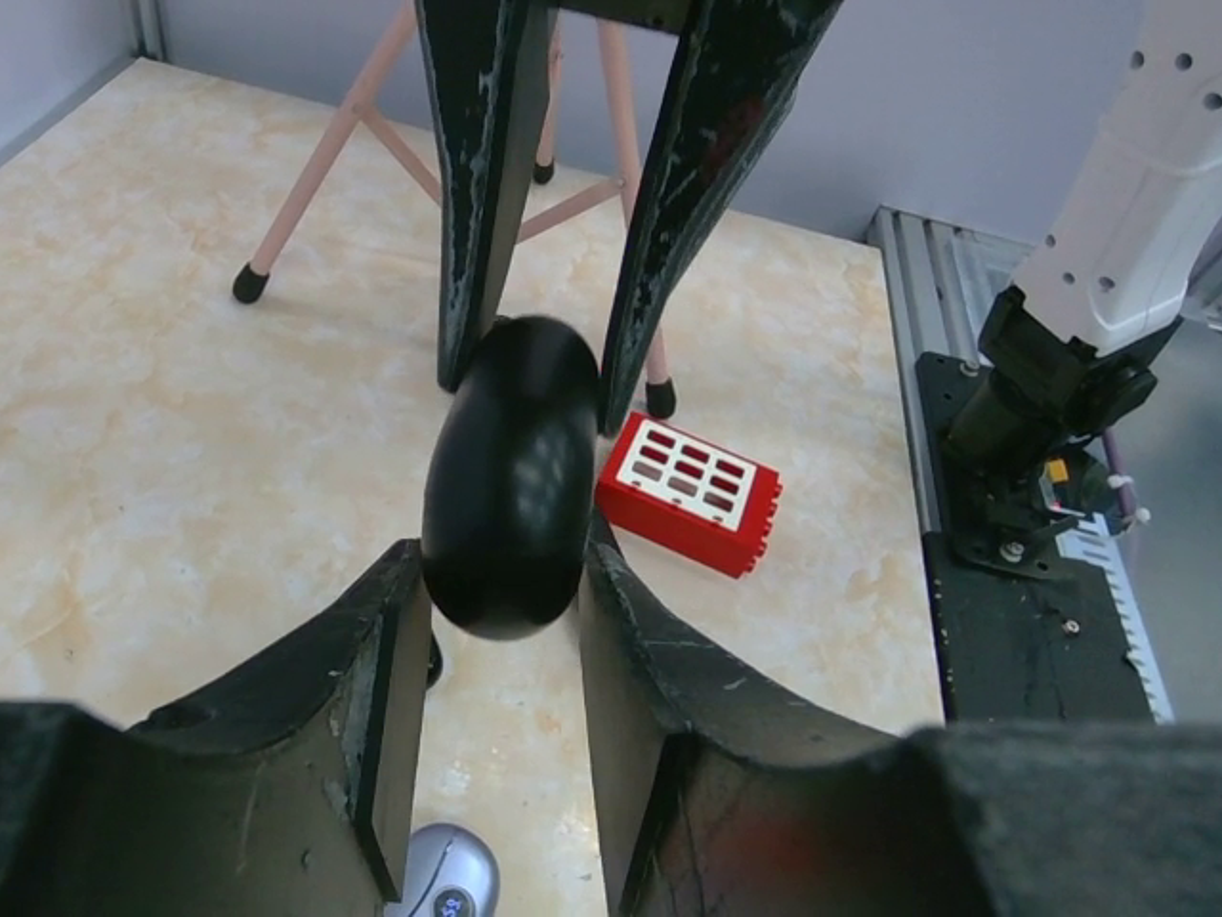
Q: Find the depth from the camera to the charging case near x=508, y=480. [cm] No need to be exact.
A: 12cm
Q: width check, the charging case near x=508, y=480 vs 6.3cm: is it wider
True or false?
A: False
